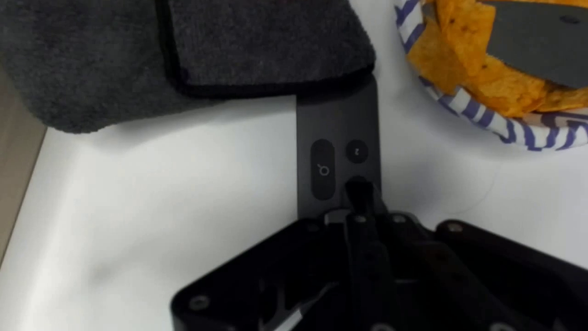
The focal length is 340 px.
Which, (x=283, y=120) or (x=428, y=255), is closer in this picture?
(x=428, y=255)

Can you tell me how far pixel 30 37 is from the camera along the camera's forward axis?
122 millimetres

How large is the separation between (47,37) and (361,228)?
0.135 meters

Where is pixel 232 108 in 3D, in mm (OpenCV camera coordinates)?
(-34, -31, 180)

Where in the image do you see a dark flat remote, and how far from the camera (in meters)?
(340, 120), 0.183 meters

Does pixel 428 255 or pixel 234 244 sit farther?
pixel 234 244

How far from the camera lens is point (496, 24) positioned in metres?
0.187

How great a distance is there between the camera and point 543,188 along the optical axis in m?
0.201

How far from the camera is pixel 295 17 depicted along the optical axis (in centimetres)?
14.6

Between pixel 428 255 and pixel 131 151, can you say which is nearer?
pixel 428 255

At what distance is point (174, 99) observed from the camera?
5.77 inches

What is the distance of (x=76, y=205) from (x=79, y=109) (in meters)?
0.058

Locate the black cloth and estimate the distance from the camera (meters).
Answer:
(271, 46), 0.151 meters

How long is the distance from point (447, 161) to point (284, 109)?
0.098m

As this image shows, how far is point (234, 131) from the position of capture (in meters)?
0.179

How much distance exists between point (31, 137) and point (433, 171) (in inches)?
8.09

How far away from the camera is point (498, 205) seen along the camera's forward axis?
19.6cm

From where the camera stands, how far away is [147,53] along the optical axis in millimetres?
140

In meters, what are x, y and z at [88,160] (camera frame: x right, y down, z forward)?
(-0.103, -0.003, 0.168)
